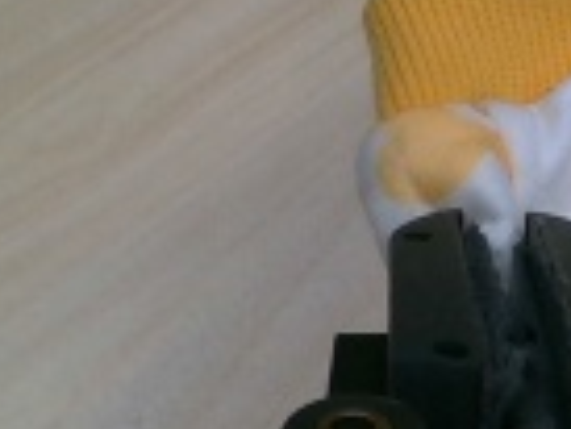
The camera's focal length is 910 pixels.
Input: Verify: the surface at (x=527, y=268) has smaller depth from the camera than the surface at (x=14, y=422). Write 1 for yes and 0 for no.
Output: 1
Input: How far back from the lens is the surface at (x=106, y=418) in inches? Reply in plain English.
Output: Somewhere near 7.2 inches.
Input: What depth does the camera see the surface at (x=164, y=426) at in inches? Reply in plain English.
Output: 7.2 inches or so.
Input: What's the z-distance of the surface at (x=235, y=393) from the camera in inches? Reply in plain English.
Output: I'd estimate 7.3 inches.
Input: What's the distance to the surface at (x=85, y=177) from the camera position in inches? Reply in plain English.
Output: Its depth is about 8.3 inches.
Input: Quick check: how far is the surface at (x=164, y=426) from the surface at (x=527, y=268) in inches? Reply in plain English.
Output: I'd say 4.2 inches.
